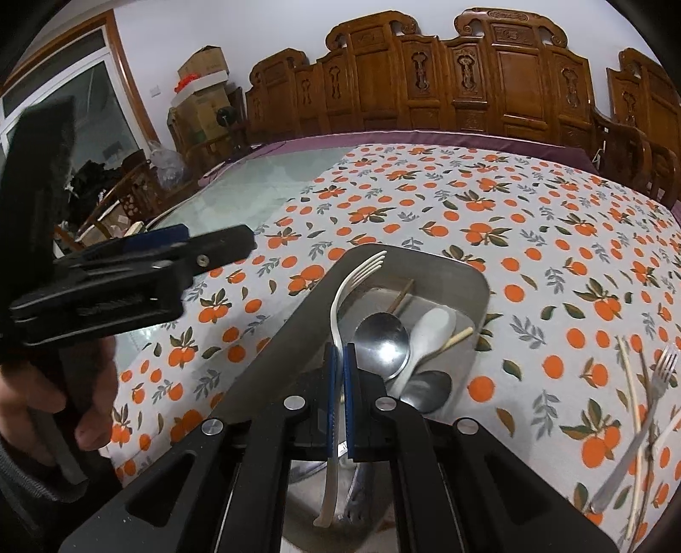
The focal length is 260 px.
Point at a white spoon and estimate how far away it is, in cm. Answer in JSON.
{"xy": [430, 330], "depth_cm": 19.0}
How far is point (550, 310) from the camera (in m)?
0.182
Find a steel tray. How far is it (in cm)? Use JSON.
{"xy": [473, 281], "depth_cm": 17.6}
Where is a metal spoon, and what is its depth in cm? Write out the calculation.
Position in the image: (381, 349)
Edge pixels: (355, 330), (409, 358)
Span in the image = √((409 − 355)² + (358 − 330)²) = 61 px
True span ≈ 4.4 cm
Depth = focal length × true span / span in the image = 260 × 4.4 / 61 = 18.8 cm
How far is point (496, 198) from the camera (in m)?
0.318
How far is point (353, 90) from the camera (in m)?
1.100
